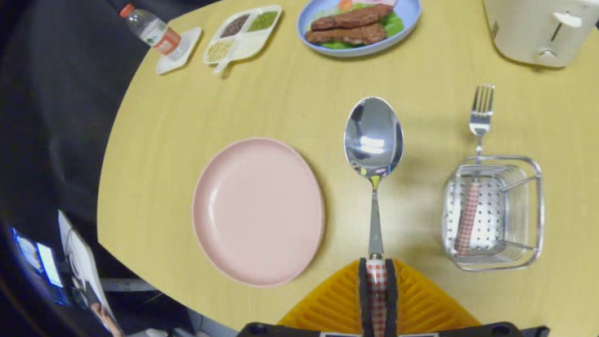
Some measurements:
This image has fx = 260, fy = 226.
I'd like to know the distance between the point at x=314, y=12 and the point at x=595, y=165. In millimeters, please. 536 millimeters
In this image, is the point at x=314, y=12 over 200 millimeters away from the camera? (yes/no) yes
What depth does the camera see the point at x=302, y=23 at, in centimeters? 39.3 centimeters
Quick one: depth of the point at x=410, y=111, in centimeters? 30.4 centimeters
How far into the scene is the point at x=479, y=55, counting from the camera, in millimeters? 278 millimeters
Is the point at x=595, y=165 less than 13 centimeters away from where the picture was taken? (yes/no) no
